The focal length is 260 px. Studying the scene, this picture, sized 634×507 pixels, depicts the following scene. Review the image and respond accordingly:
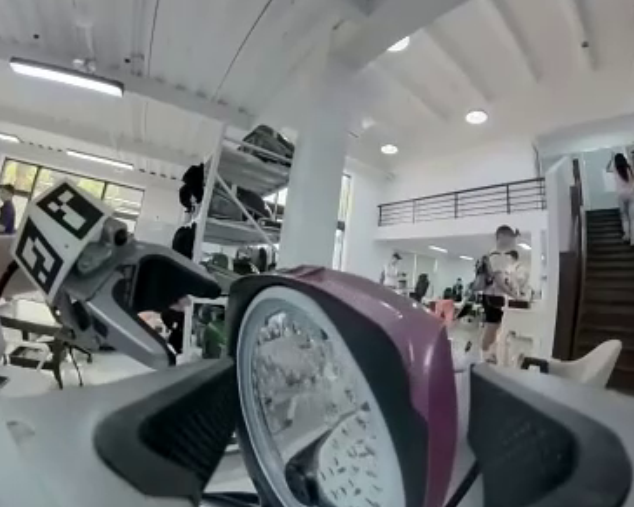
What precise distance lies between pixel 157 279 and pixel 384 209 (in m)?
7.953

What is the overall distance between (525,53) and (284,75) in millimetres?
5452

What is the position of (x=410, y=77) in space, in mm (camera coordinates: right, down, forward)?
(2079, -4073, 5037)

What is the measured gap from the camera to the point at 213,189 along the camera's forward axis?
136.2 cm

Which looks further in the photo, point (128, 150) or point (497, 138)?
point (497, 138)

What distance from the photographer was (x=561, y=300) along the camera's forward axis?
1624 mm

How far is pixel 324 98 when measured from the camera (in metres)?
1.428

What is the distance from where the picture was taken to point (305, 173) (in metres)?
1.378

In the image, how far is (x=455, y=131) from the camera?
20.296ft

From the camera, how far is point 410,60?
14.834ft

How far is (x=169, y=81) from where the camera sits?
217.6 cm

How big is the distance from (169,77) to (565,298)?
4.157 meters

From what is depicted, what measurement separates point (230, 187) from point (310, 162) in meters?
0.469

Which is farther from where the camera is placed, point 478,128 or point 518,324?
point 478,128

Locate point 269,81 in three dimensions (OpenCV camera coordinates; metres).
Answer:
(-0.474, -1.570, 2.122)

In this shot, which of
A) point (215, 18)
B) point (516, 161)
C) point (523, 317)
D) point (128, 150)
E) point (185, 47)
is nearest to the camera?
point (215, 18)

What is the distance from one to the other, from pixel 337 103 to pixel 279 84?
1.049 m

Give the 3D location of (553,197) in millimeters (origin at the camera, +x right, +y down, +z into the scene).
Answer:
(2078, -472, 1743)

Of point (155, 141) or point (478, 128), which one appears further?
point (478, 128)

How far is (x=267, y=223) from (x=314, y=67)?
112.1cm

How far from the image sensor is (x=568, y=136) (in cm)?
416.6

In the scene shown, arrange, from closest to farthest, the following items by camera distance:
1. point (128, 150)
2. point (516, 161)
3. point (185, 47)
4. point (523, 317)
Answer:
point (185, 47)
point (523, 317)
point (128, 150)
point (516, 161)

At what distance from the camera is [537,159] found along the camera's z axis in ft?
15.372
